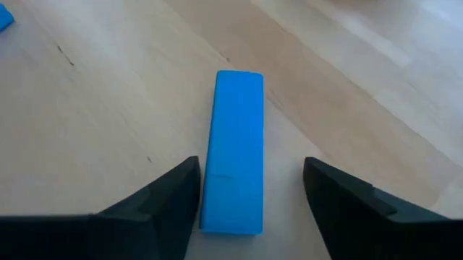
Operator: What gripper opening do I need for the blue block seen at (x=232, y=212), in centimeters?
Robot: 2.4
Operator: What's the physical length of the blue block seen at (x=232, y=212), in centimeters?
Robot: 7.5
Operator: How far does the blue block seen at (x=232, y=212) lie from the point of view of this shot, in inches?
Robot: 3.6
